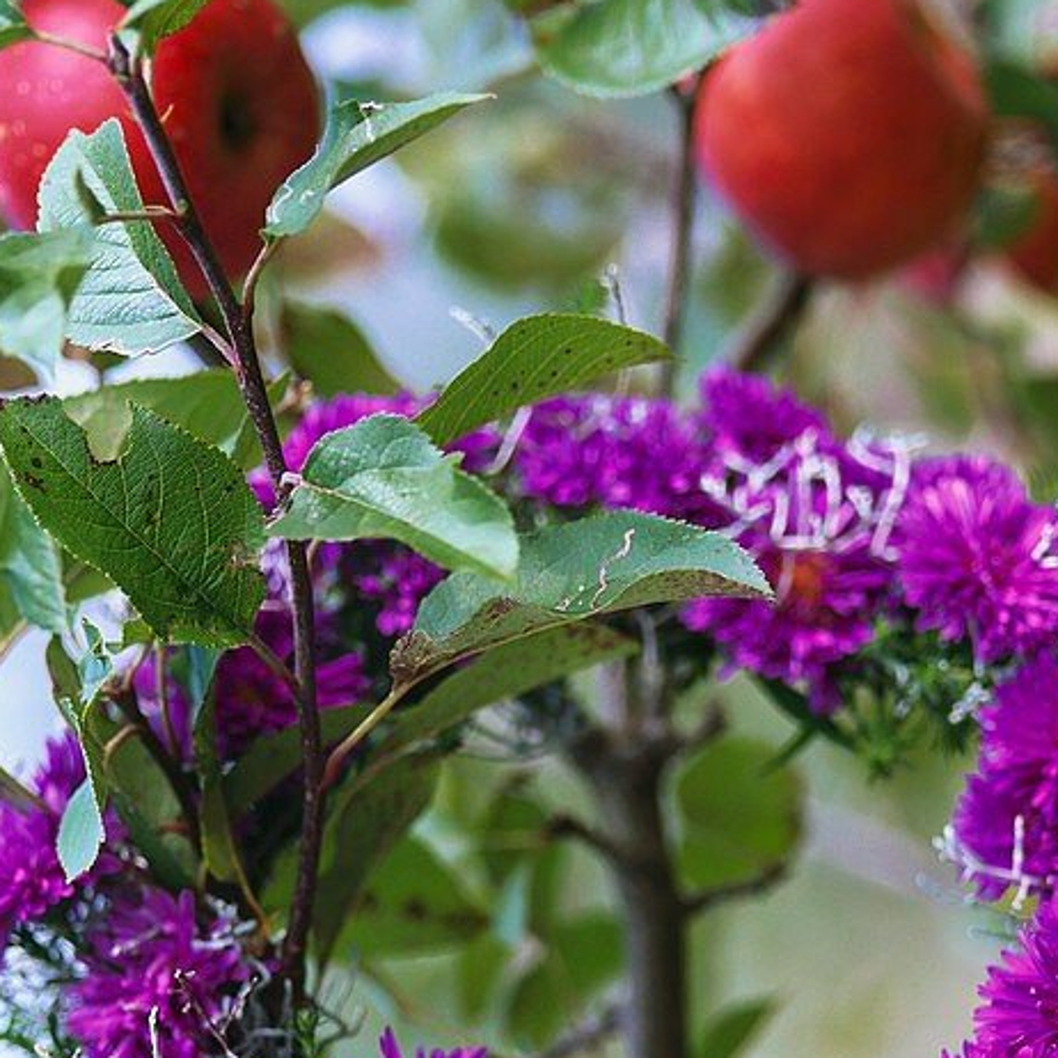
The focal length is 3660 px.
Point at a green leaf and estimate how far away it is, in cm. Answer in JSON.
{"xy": [580, 585], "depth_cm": 60.9}
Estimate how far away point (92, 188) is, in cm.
61.9
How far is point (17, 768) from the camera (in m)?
0.68
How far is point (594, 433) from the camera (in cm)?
73.5
